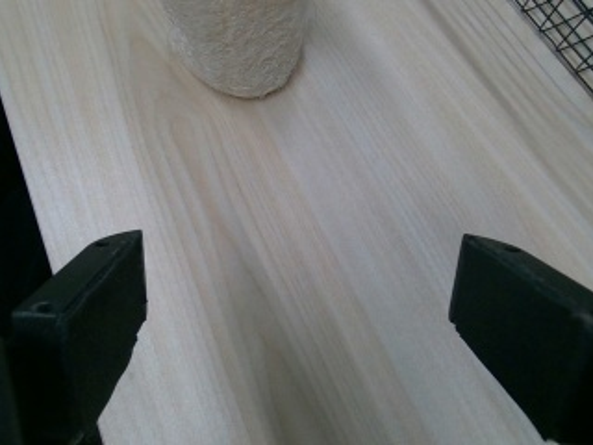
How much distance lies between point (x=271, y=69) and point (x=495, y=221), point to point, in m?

0.111 m

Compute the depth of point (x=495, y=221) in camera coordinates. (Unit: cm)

16.9 cm

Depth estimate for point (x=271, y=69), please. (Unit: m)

0.169 m

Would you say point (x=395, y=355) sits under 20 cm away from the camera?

yes

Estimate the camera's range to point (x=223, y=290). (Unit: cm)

15.6 cm

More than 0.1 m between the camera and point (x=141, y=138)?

yes

